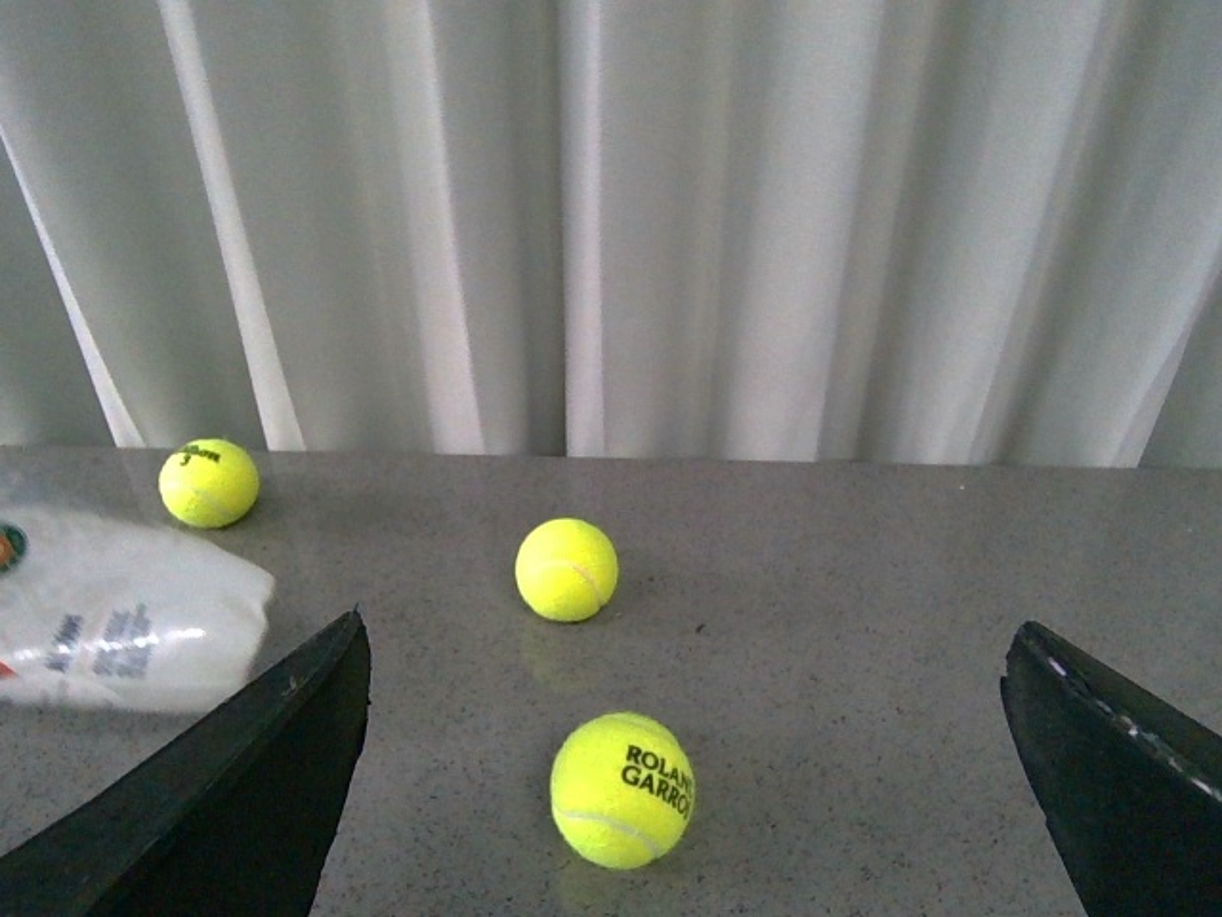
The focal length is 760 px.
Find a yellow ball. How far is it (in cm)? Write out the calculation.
Position in the image: (210, 478)
Opposite edges: (209, 440), (209, 528)
Size in pixels = 528 - 440 = 88 px
Actual size ~ 6.7 cm
Depth = focal length * actual size / size in pixels = 760 * 6.7 / 88 = 57.9 cm
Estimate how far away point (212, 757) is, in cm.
7.2
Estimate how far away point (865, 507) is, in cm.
64.2
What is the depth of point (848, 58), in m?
0.530
